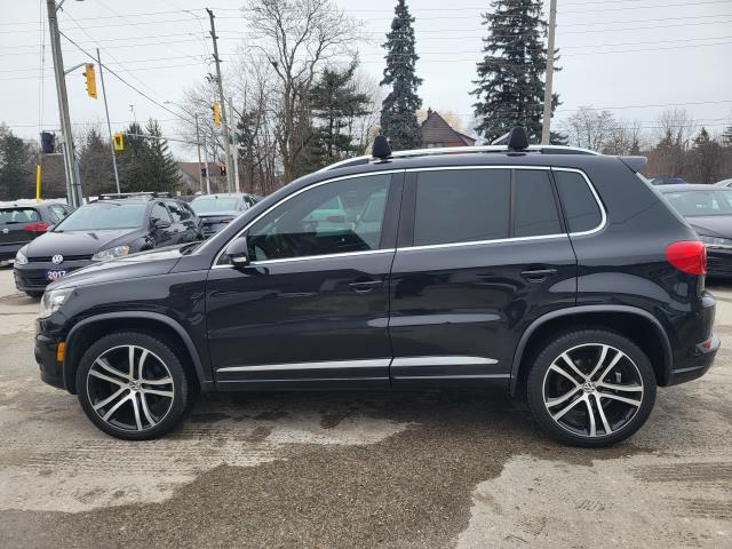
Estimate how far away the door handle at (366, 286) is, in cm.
300.3
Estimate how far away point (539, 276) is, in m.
2.882
